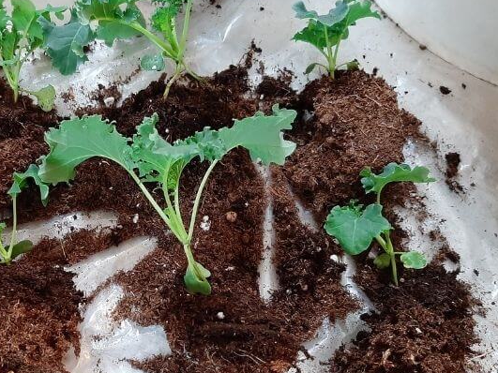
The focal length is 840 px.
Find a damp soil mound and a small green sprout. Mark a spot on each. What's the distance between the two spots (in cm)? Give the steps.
Damp soil mound: at (399, 350), depth: about 35.7 cm
Small green sprout: at (163, 164), depth: about 33.8 cm
Difference in the image plane: about 12.8 cm
Depth difference = 35.7 - 33.8 = 1.9 cm
Total distance = sqrt(difference in the image plane^2 + depth difference^2) = sqrt(12.8^2 + 1.9^2) = 12.9 cm
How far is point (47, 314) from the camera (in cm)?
36.8
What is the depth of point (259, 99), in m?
0.405
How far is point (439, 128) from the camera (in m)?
0.409
